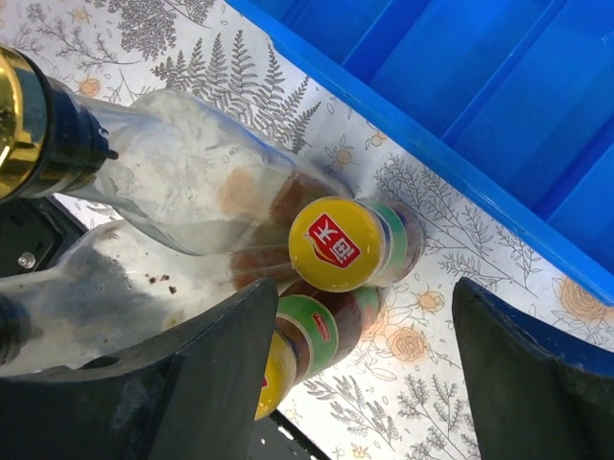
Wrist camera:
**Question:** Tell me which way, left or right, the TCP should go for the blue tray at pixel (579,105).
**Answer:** Right.

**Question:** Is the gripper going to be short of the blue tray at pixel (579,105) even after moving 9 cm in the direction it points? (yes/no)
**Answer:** Yes.

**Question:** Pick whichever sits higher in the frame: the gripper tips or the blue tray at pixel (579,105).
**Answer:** The blue tray at pixel (579,105).

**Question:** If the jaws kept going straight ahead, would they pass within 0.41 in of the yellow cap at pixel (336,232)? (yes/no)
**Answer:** No.

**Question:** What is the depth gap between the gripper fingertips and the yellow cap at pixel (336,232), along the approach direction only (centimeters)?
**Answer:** 0.9 cm.

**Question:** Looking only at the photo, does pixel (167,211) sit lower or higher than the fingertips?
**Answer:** Higher.

